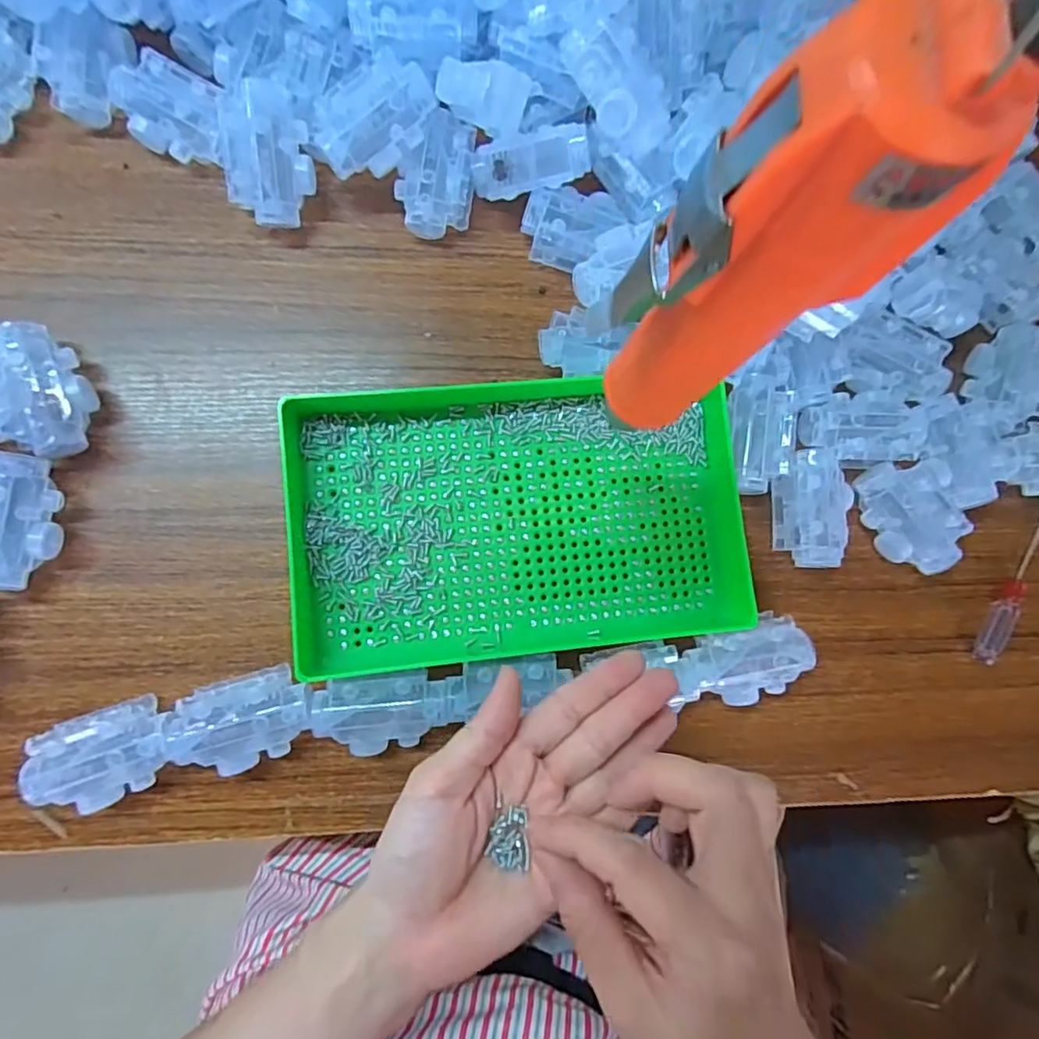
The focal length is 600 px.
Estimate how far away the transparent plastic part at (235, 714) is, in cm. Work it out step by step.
Edges: (164, 749), (306, 704)
True size ≈ 7.9 cm
Apparent size = √((306 - 164)² + (749 - 704)²) = 149 px
Depth = focal length × true size / apparent size = 600 × 7.9 / 149 = 31.8 cm
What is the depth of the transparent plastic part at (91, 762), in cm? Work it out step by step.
Edges: (17, 788), (163, 739)
True size ≈ 7.9 cm
Apparent size = √((163 - 17)² + (788 - 739)²) = 154 px
Depth = focal length × true size / apparent size = 600 × 7.9 / 154 = 30.8 cm
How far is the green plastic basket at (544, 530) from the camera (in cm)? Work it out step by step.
Edges: (286, 539), (741, 508)
True size ≈ 25.9 cm
Apparent size = √((741 - 286)² + (539 - 508)²) = 456 px
Depth = focal length × true size / apparent size = 600 × 25.9 / 456 = 34.1 cm
